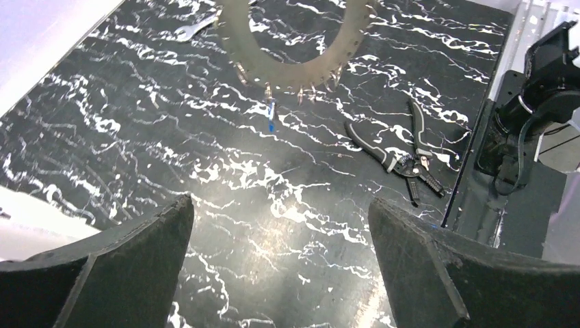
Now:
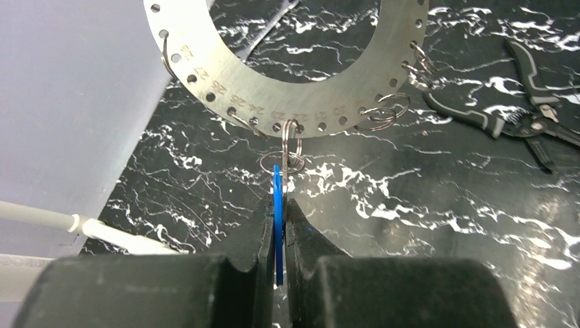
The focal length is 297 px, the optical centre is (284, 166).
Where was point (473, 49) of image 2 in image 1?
[388, 98]
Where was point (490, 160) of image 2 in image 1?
[381, 188]
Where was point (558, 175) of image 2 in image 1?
[420, 209]
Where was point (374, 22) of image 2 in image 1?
[319, 47]
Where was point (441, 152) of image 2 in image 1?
[348, 173]
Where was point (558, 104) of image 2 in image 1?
[431, 157]
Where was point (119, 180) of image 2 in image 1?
[1, 122]
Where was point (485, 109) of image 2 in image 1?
[386, 148]
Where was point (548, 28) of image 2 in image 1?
[437, 100]
